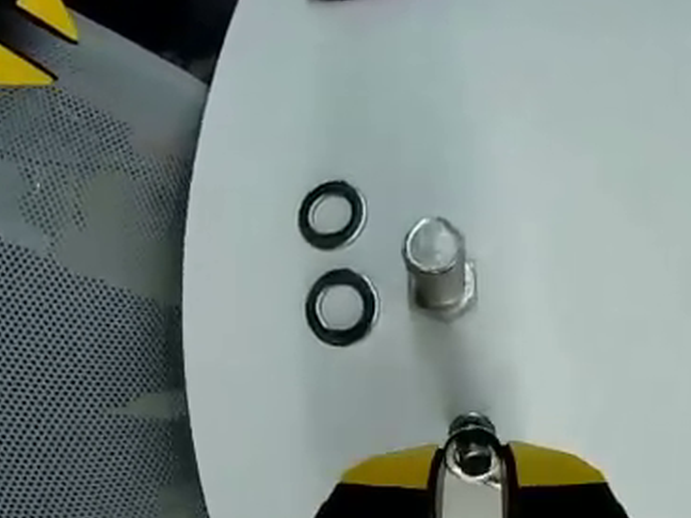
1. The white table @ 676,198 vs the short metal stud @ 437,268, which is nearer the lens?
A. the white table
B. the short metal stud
B. the short metal stud
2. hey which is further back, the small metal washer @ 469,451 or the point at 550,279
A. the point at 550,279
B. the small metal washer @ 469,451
A. the point at 550,279
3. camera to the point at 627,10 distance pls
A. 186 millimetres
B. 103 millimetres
A. 186 millimetres
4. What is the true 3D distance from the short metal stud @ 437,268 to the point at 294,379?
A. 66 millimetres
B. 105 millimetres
B. 105 millimetres
